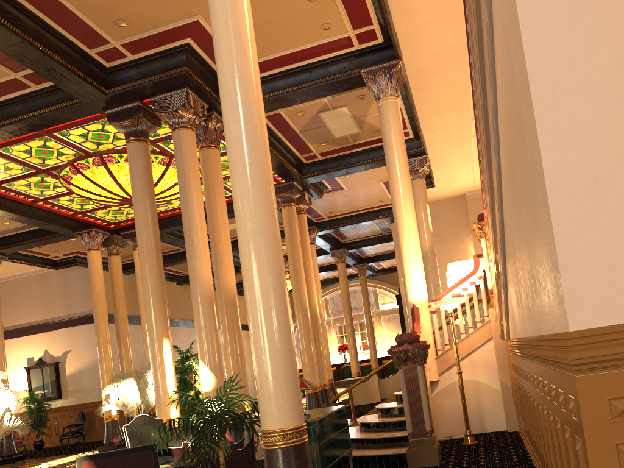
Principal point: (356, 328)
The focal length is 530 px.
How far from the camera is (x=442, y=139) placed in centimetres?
1275

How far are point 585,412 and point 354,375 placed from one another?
61.2 feet

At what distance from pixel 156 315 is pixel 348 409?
816 centimetres

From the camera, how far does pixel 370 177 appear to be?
14252 millimetres

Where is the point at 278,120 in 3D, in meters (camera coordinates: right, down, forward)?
(-1.51, -4.03, 10.30)

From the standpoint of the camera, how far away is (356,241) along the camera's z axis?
2145 centimetres

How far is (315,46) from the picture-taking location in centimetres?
809

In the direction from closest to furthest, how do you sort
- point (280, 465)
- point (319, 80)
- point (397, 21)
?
point (280, 465), point (397, 21), point (319, 80)

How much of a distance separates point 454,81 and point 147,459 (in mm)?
8754

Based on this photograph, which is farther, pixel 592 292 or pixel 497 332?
pixel 497 332

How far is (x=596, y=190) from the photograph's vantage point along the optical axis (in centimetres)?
237

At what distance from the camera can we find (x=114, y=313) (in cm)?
1486

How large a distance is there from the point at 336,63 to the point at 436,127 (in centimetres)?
411

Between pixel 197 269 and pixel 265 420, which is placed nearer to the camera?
pixel 265 420

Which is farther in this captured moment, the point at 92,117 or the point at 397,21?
the point at 92,117

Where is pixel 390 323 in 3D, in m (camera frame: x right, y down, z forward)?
(2.03, -0.25, 29.49)

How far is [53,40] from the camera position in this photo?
22.9 ft

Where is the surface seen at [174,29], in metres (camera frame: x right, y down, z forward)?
(-2.50, -4.08, 7.23)

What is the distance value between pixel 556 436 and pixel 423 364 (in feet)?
10.7

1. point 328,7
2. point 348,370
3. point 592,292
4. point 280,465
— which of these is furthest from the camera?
point 348,370

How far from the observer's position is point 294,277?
1280 centimetres

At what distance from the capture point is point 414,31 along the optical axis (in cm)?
830

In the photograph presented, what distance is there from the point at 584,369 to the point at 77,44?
794cm
